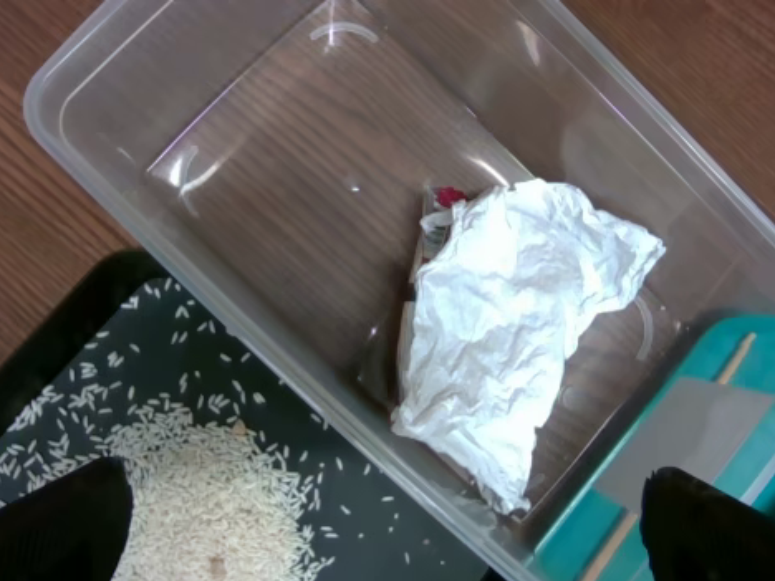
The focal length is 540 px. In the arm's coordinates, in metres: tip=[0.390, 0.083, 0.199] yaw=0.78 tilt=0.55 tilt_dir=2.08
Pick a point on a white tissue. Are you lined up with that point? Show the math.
White tissue: at (543, 264)
Where the gripper would land: (338, 406)
Gap right in the image: about 0.106 m
Gap up in the image: about 0.065 m
Image right, in the arm's axes = (cos(yaw), sin(yaw)) = (cos(0.78), sin(0.78)) = (0.711, 0.703)
Image up, in the arm's axes = (-sin(yaw), cos(yaw)) = (-0.703, 0.711)
Move = gap right * image right + gap up * image up = 0.106 * (0.711, 0.703) + 0.065 * (-0.703, 0.711) = (0.030, 0.121) m
Target = tip + move = (0.390, 0.083) + (0.030, 0.121) = (0.420, 0.204) m
Length of the move = sqrt(0.030^2 + 0.121^2) = 0.125 m
Lined up (within 0.02 m)? 0.125 >= 0.02, so no
